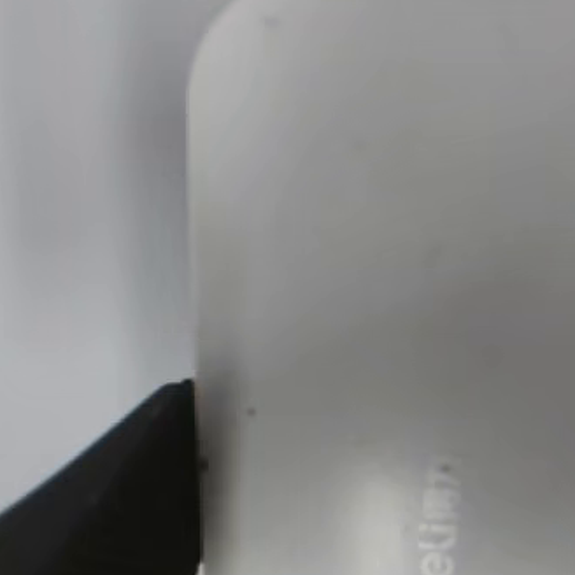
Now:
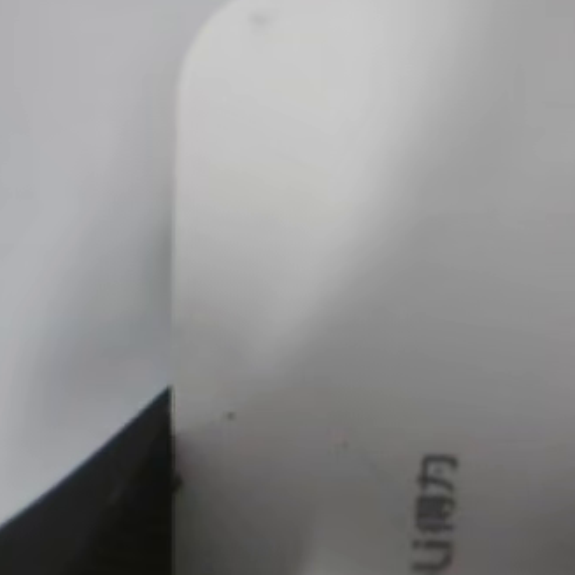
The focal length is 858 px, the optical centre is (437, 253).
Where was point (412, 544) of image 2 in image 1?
moved
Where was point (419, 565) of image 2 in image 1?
moved
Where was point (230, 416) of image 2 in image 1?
moved
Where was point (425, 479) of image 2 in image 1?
moved
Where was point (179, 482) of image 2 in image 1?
on the gripper
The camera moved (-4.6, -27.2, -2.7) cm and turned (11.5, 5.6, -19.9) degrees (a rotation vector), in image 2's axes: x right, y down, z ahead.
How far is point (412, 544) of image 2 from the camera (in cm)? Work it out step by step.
Match in image 1: it moved, so can't triangulate
Depth ≈ 9.5 cm
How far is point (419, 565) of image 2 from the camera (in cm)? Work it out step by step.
Match in image 1: it moved, so can't triangulate
Depth ≈ 9.5 cm
